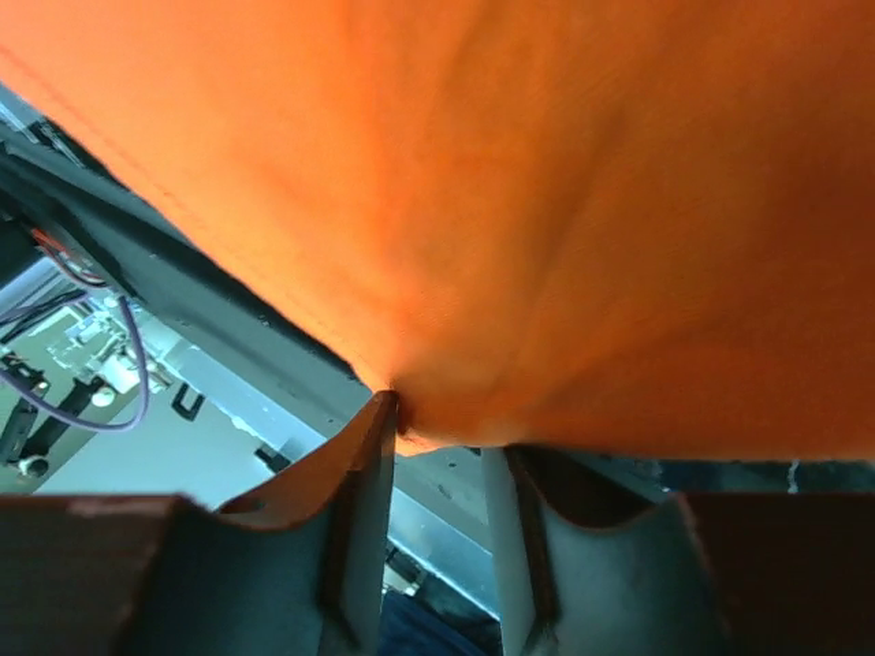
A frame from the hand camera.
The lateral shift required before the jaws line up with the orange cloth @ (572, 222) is 0.7 in right.
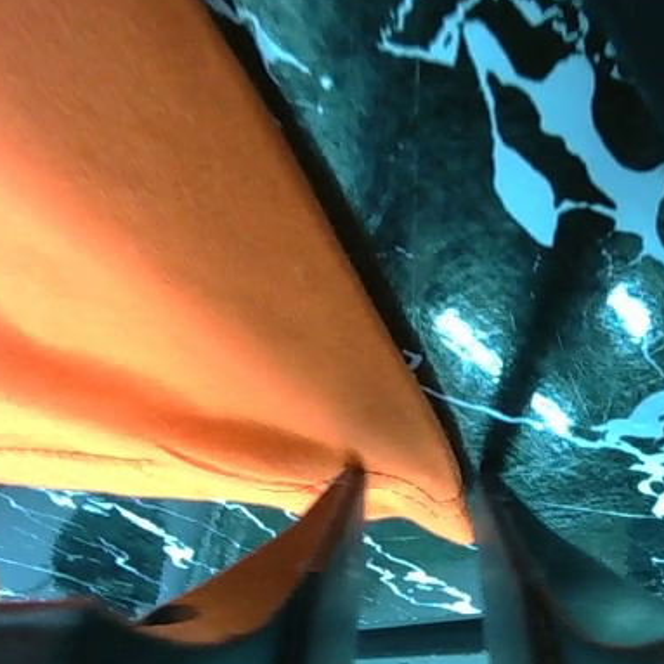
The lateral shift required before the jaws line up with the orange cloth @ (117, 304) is 1.7 in left.
